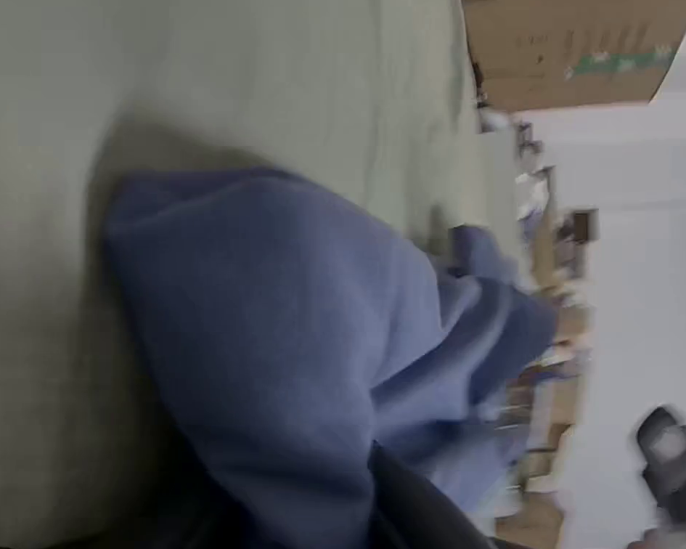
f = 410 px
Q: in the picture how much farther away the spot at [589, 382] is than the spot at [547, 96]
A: approx. 1.63 metres
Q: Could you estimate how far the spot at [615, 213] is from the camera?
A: approx. 2.51 metres
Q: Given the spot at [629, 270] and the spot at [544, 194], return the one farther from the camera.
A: the spot at [629, 270]
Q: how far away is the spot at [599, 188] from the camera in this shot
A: approx. 2.55 metres
